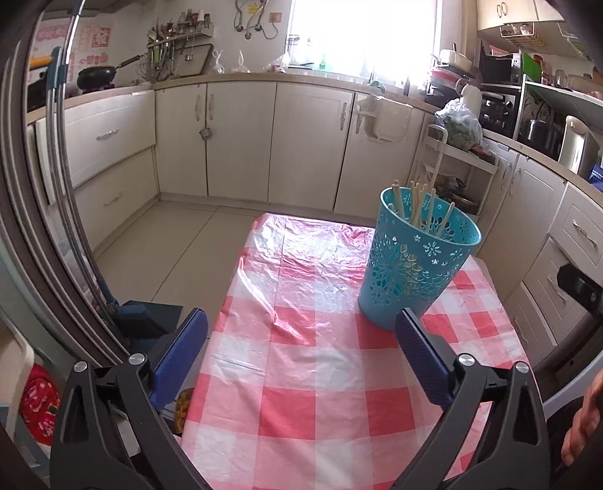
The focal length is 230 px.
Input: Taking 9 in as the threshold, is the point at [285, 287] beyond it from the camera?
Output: Yes.
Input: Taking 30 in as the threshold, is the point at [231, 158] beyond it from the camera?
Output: Yes.
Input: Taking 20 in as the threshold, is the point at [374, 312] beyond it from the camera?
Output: No.
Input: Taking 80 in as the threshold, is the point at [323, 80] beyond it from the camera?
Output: No.
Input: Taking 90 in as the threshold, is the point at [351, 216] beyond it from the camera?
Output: No.
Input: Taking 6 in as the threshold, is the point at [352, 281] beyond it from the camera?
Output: Yes.
